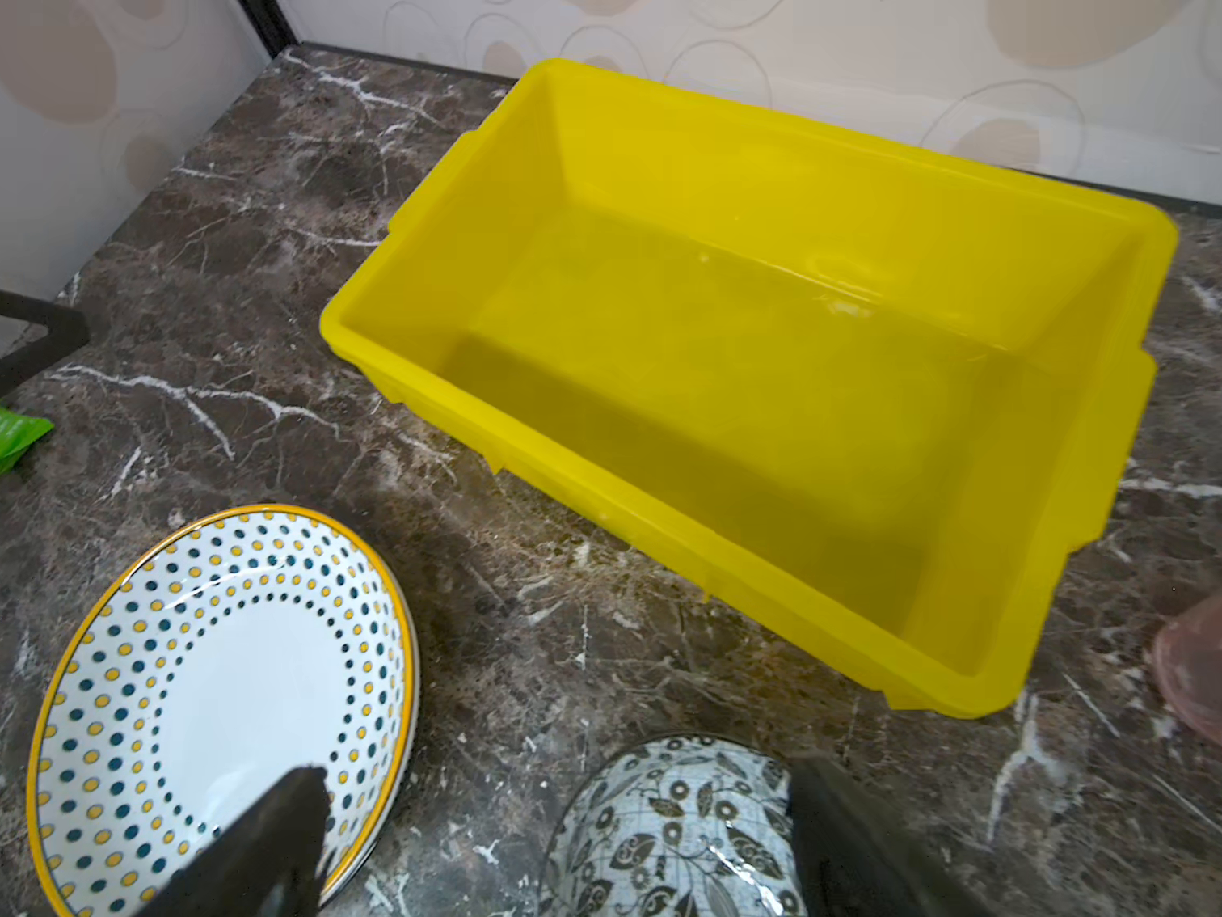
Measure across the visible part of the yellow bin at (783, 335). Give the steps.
Physical size ≈ 37.3 cm
Opposite edges: (475, 131), (1108, 507)
Size in the image = √((1108 − 475)² + (507 − 131)²) = 736 px
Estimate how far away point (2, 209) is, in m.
0.520
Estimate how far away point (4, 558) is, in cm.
41.5
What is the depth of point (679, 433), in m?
0.347
